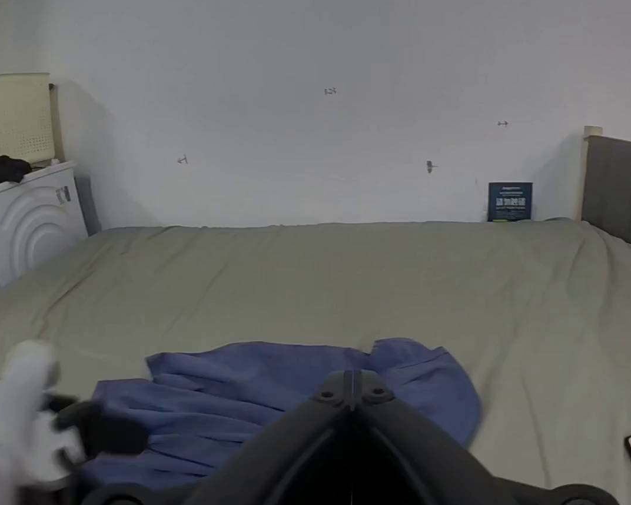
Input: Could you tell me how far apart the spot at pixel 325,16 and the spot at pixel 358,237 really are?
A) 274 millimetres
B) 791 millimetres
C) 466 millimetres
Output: B) 791 millimetres
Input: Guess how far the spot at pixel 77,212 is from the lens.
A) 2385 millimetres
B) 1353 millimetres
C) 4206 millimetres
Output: B) 1353 millimetres
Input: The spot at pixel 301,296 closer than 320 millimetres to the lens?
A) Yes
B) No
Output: B) No
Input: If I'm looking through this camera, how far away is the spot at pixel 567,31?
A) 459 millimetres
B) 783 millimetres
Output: B) 783 millimetres
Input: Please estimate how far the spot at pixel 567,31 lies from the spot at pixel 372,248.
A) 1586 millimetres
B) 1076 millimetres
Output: B) 1076 millimetres
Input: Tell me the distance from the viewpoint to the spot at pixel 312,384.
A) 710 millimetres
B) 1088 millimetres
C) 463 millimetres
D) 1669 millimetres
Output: C) 463 millimetres
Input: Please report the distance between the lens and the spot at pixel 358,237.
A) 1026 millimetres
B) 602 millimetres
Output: A) 1026 millimetres
